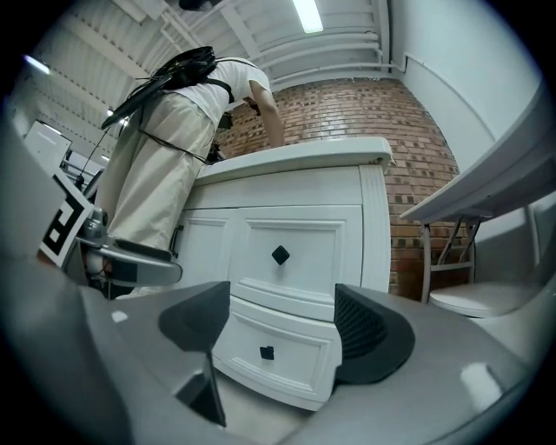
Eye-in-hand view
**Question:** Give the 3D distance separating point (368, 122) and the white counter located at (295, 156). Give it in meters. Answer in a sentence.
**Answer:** The white counter located at (295, 156) lies at a distance from point (368, 122) of about 0.958 meters.

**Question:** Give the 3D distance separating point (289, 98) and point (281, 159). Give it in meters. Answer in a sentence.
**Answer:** Point (281, 159) lies at a distance from point (289, 98) of about 1.473 meters.

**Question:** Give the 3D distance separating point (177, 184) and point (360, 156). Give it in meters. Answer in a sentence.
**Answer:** Point (360, 156) lies at a distance from point (177, 184) of about 0.477 meters.

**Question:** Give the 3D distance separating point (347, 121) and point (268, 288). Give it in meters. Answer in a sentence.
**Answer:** Point (268, 288) lies at a distance from point (347, 121) of about 1.165 meters.

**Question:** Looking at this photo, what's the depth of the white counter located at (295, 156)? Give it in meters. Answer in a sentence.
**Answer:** The white counter located at (295, 156) has a depth from the camera of 0.265 meters.

